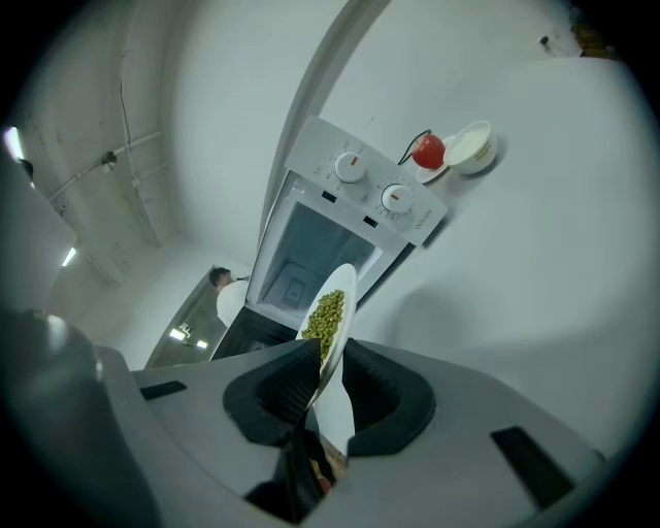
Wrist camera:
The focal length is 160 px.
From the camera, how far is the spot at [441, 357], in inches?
5.1 in
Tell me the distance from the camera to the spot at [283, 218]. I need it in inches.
10.2 in
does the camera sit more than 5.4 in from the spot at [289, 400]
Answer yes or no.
No
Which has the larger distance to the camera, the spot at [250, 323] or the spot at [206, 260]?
The spot at [206, 260]
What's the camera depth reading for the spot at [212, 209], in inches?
62.7 in
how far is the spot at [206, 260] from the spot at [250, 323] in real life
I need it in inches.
100.0 in
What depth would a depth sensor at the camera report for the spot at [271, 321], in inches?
14.5 in
